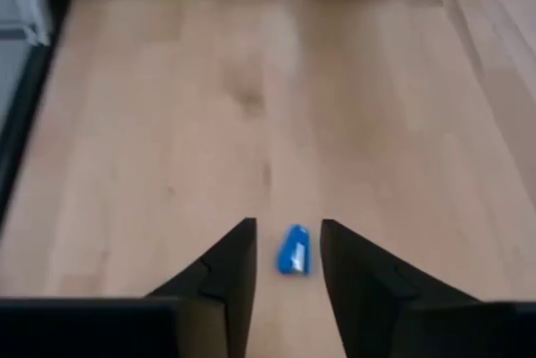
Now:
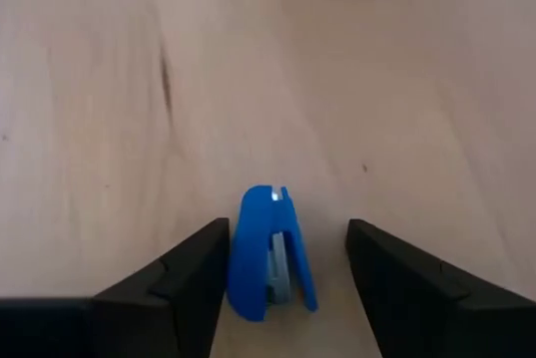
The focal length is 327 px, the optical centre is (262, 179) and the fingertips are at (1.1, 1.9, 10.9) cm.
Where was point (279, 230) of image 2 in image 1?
[301, 242]
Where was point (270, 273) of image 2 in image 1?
[292, 255]
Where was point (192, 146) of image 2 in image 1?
[275, 203]
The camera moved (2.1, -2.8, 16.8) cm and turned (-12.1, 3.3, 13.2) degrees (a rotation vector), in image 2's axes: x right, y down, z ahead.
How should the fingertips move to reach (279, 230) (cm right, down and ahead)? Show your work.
Match in image 1: (301, 242)
Lens distortion: small
With the camera's turn undone = (301, 242) rotated by (12.1, -3.3, -13.2) degrees = (287, 164)
Disparity in y = 164 - 230 = -66 px
Pixels from centre = 164 - 179 = -15 px
Depth = (focal length · move down - pixels from centre · move ahead) / disparity = (327 · (-2.8) - (-15) · 16.8) / (-66) = (-915.6 - (-252)) / (-66) = -663.6 / (-66) = 10.1 cm
Right of the camera = (x - centre x) · depth / focal length = (279 - 262) · 10.1 / 327 = 0.5 cm
Down from the camera = (y - centre y) · depth / focal length = (230 - 179) · 10.1 / 327 = 1.6 cm
Offset = (right, down, depth) - fingertips = (0.5, 1.6, 10.1) - (1.1, 1.9, 10.9) = (-0.6, -0.3, -0.8) cm
Between the fingers? yes
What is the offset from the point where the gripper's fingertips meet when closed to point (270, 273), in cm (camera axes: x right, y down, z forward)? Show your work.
Match in image 1: (292, 255)
Lens distortion: small
With the camera's turn undone = (292, 255) rotated by (12.1, -3.3, -13.2) degrees = (281, 179)
Disparity in y = 179 - 273 = -94 px
Pixels from centre = 179 - 179 = 0 px
Depth = (focal length · move down - pixels from centre · move ahead) / disparity = (327 · (-2.8) - 0 · 16.8) / (-94) = (-915.6 - 0) / (-94) = -915.6 / (-94) = 9.7 cm
Right of the camera = (x - centre x) · depth / focal length = (270 - 262) · 9.7 / 327 = 0.2 cm
Down from the camera = (y - centre y) · depth / focal length = (273 - 179) · 9.7 / 327 = 2.8 cm
Offset = (right, down, depth) - fingertips = (0.2, 2.8, 9.7) - (1.1, 1.9, 10.9) = (-0.9, 0.9, -1.2) cm
Between the fingers? yes
